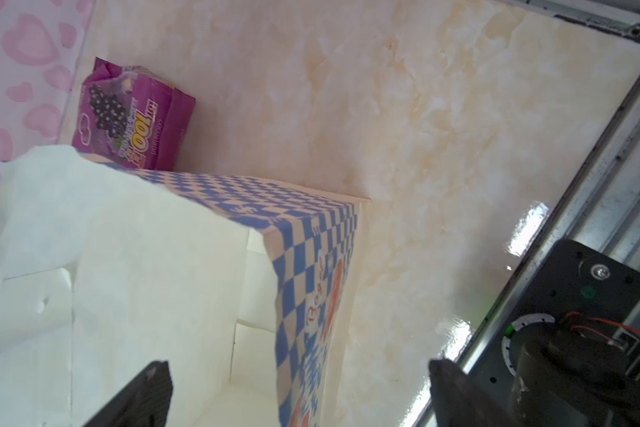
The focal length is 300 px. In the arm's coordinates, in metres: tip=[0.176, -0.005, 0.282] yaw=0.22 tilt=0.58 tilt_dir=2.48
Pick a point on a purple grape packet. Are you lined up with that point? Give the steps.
Purple grape packet: at (129, 121)
Where the gripper would land: (387, 244)
Gap right in the image ≈ -0.317 m
Gap up in the image ≈ 0.144 m
Image right, in the arm's axes = (cos(yaw), sin(yaw)) = (cos(0.22), sin(0.22)) = (0.976, 0.218)
Image up, in the arm's axes = (-sin(yaw), cos(yaw)) = (-0.218, 0.976)
Move = gap right × image right + gap up × image up = -0.317 × (0.976, 0.218) + 0.144 × (-0.218, 0.976) = (-0.341, 0.071) m
New position = tip + move = (0.176, -0.005) + (-0.341, 0.071) = (-0.165, 0.066) m
Length of the move = √((-0.341)² + 0.071²) = 0.348 m
Lined up (within 0.02 m)? 0.348 ≥ 0.02, so no
